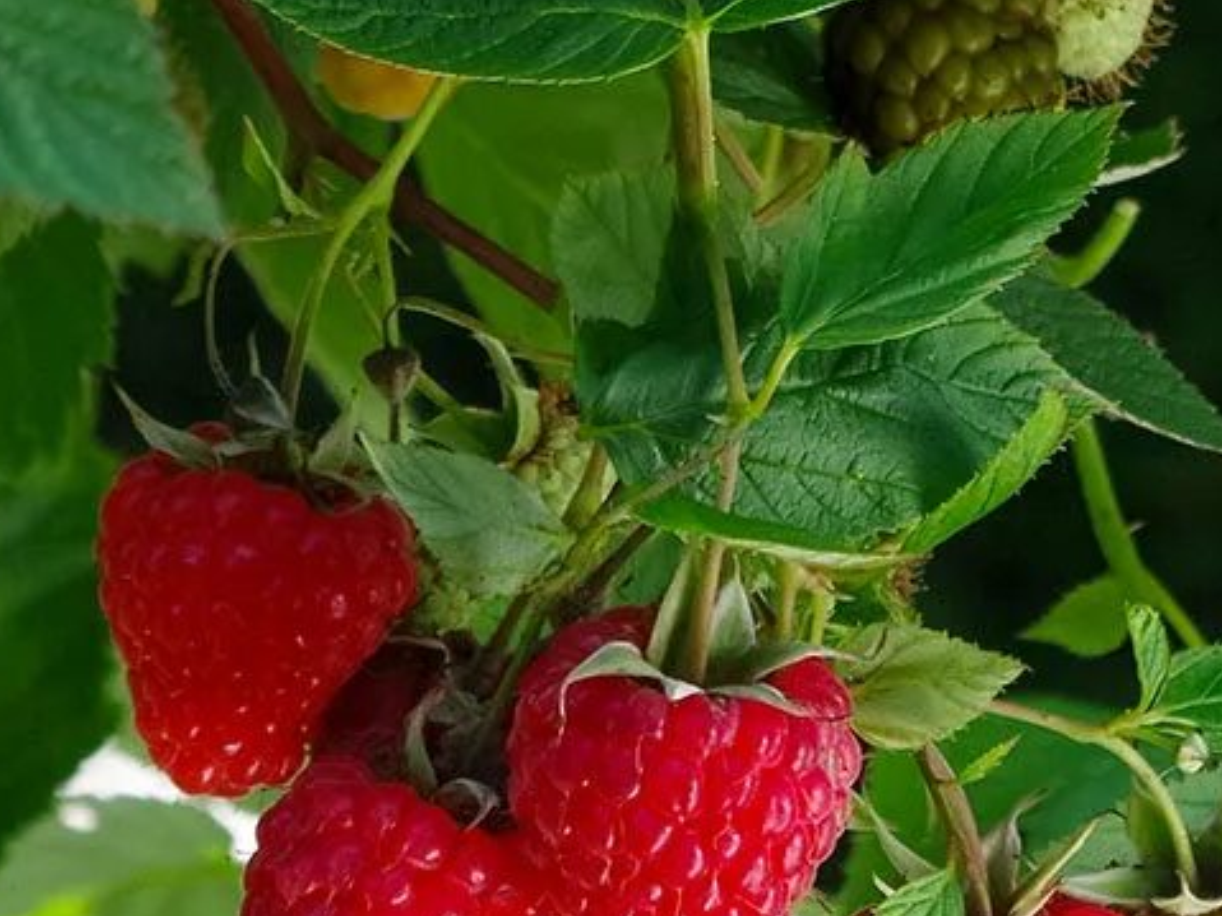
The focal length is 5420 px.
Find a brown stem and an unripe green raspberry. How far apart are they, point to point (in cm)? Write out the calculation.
Brown stem: at (330, 133), depth ~ 36.6 cm
Unripe green raspberry: at (940, 52), depth ~ 36.3 cm
Difference in the image plane ~ 4.1 cm
Depth difference = 36.6 - 36.3 = 0.3 cm
Total distance = sqrt(difference in the image plane**2 + depth difference**2) = sqrt(4.1**2 + 0.3**2) = 4.1 cm
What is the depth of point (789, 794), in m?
0.317
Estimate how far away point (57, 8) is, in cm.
26.1
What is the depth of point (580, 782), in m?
0.317
